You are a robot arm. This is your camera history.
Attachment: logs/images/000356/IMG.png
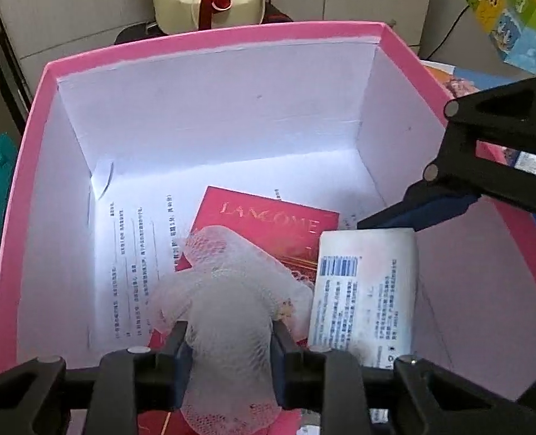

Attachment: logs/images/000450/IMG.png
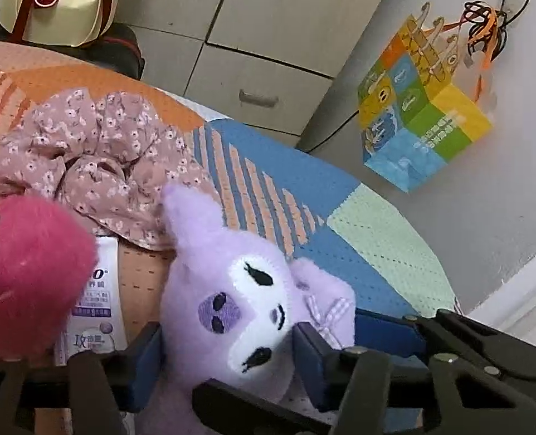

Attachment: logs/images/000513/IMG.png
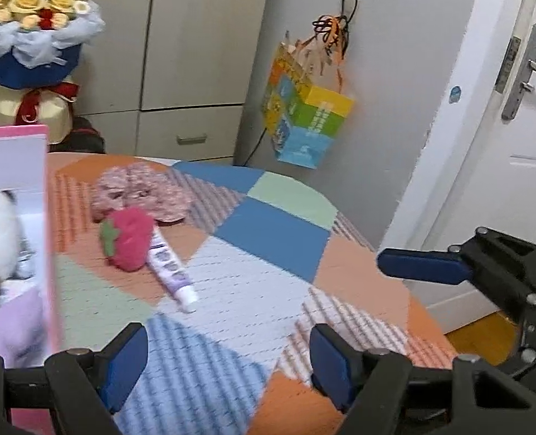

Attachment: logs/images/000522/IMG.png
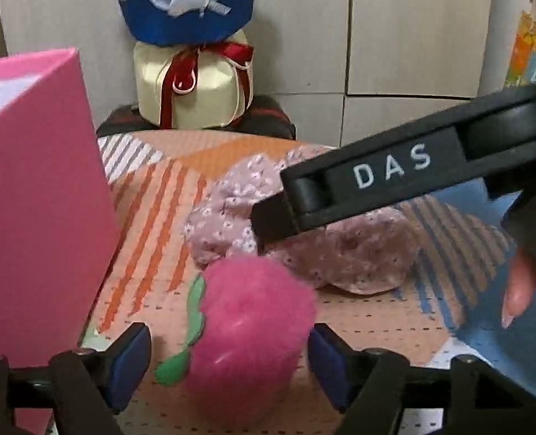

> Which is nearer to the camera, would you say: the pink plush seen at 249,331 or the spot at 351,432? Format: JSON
{"answer": "spot at 351,432"}
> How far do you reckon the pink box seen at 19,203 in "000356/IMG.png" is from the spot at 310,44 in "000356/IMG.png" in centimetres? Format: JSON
{"answer_cm": 18.0}
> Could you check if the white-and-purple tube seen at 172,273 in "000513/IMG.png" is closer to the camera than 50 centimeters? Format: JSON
{"answer": true}
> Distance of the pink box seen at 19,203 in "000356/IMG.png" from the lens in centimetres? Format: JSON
{"answer_cm": 14.8}
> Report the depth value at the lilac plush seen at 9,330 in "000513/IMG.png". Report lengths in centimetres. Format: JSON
{"answer_cm": 21.5}
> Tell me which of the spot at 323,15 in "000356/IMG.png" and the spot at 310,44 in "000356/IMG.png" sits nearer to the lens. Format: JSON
{"answer": "spot at 310,44 in \"000356/IMG.png\""}
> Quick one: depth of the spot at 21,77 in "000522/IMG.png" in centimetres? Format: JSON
{"answer_cm": 16.4}
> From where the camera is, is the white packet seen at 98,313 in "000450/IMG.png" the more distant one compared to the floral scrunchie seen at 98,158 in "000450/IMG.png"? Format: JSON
{"answer": false}
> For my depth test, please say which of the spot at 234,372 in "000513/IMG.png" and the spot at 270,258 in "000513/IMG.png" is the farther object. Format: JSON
{"answer": "spot at 270,258 in \"000513/IMG.png\""}
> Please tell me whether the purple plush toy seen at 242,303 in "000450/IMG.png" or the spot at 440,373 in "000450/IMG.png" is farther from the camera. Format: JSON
{"answer": "purple plush toy seen at 242,303 in \"000450/IMG.png\""}
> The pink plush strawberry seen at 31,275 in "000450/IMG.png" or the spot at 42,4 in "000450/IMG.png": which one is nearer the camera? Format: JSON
{"answer": "pink plush strawberry seen at 31,275 in \"000450/IMG.png\""}
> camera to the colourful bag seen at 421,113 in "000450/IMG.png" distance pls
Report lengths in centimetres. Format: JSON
{"answer_cm": 56.6}
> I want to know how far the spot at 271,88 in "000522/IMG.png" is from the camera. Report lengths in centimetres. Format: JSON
{"answer_cm": 83.8}
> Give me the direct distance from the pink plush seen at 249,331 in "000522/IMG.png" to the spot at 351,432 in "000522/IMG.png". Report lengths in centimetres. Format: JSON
{"answer_cm": 7.0}
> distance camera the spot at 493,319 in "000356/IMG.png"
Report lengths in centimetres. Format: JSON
{"answer_cm": 17.6}
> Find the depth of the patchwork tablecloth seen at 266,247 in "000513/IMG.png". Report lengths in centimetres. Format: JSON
{"answer_cm": 48.1}
